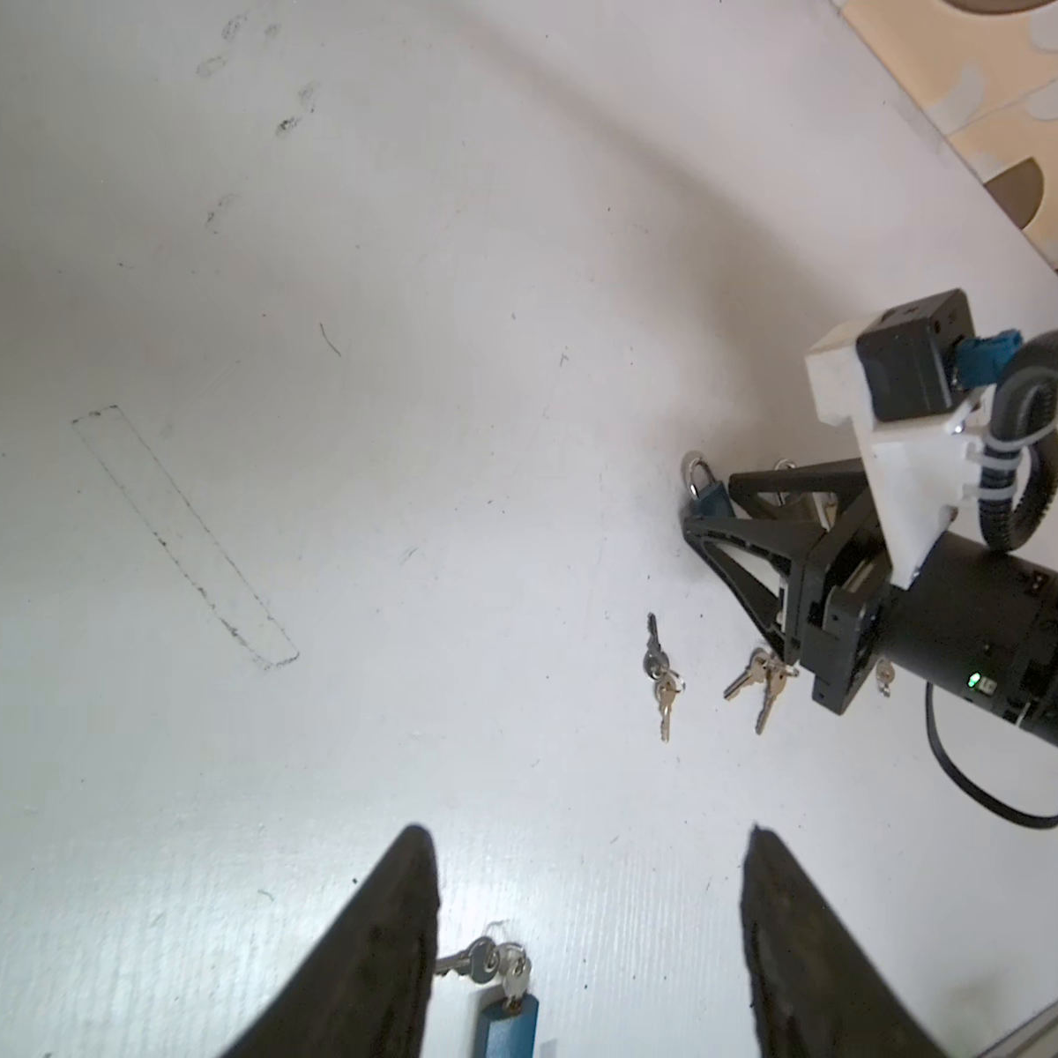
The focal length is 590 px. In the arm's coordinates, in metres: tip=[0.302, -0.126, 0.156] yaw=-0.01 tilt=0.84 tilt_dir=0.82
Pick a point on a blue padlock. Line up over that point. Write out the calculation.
Blue padlock: at (508, 1024)
Going straight down, the gripper lands at: (338, 723)
Offset right in the picture ≈ 0.065 m
Offset up in the picture ≈ -0.112 m
Picture right, in the arm's axes = (cos(yaw), sin(yaw)) = (cos(-0.01), sin(-0.01)) = (1.000, -0.010)
Picture up, in the arm's axes = (-sin(yaw), cos(yaw)) = (0.010, 1.000)
Move = offset right · picture right + offset up · picture up = 0.065 · (1.000, -0.010) + (-0.112) · (0.010, 1.000) = (0.064, -0.113) m
New position = tip + move = (0.302, -0.126) + (0.064, -0.113) = (0.366, -0.239) m
Length of the move = √(0.064² + (-0.113)²) = 0.130 m
Lined up before the move (within 0.02 m)? 0.130 ≥ 0.02, so no
